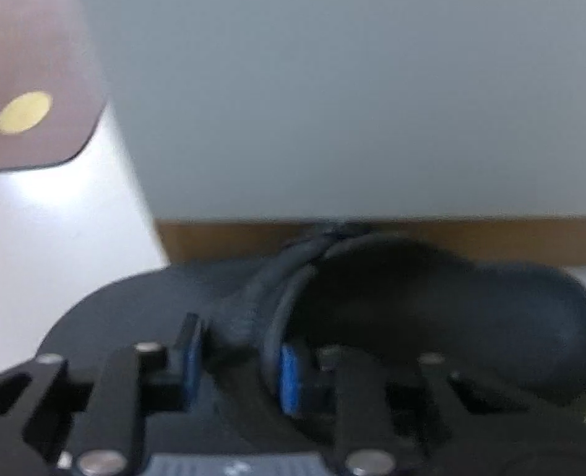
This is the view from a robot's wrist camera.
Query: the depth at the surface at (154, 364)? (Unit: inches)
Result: About 4.1 in.
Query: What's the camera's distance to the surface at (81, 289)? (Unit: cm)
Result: About 28.4 cm.
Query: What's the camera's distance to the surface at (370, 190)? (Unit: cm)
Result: About 18.6 cm.
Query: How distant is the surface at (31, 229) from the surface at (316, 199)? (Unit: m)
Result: About 0.236 m.
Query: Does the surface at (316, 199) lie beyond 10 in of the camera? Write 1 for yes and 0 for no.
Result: 0
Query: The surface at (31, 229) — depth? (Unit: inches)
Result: About 12.1 in.
